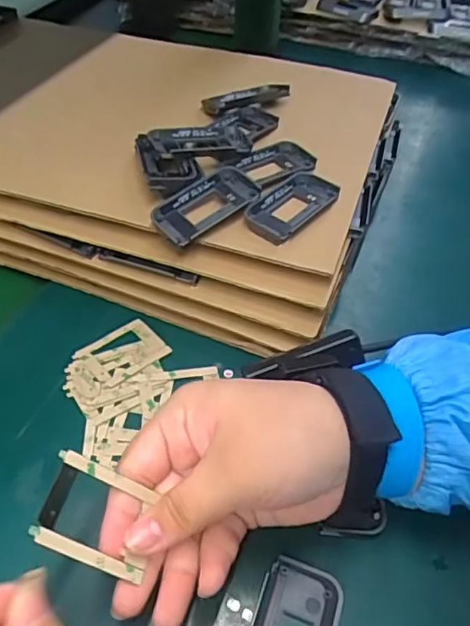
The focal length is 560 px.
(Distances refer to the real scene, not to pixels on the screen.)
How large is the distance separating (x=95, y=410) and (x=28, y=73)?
40.5cm

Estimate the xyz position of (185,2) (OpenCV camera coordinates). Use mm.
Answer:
(-66, -417, 746)

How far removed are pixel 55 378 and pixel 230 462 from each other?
6.65 inches

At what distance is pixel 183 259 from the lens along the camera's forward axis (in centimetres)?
37.2

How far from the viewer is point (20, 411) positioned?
338mm

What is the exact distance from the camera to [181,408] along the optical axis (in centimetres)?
26.1

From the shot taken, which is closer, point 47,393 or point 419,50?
point 47,393

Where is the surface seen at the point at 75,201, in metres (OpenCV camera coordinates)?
(-0.138, -0.096, 0.476)

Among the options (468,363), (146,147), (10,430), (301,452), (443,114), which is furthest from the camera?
(443,114)

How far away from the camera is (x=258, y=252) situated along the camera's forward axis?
1.198ft

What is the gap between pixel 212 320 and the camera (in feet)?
1.23

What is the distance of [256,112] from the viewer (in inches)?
18.80

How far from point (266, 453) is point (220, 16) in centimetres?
68.9

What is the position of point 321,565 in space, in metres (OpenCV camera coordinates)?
(0.044, 0.130, 0.288)

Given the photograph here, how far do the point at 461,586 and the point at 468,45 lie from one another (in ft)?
1.92

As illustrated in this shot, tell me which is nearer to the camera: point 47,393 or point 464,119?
point 47,393

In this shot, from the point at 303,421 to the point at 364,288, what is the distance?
0.672ft

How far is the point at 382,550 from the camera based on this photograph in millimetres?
297

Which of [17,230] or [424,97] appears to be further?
[424,97]

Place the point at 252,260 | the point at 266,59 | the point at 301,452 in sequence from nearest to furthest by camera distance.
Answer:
1. the point at 301,452
2. the point at 252,260
3. the point at 266,59

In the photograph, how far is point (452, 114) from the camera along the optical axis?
24.97 inches

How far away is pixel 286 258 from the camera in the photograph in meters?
0.36

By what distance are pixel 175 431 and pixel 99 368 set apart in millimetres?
119
